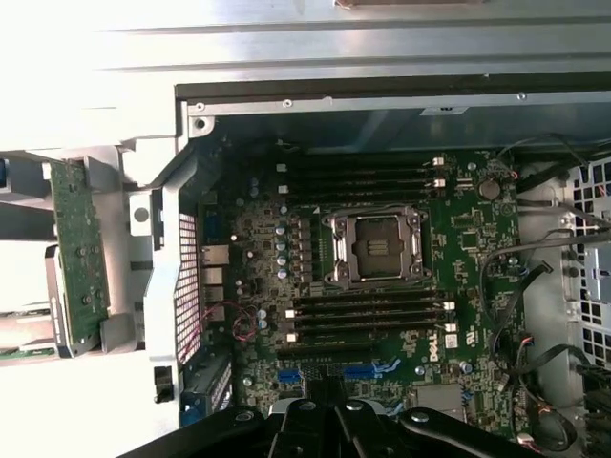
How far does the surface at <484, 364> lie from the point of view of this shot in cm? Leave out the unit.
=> 36.2
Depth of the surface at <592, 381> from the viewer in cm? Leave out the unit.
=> 34.8
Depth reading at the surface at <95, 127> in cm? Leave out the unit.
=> 38.0
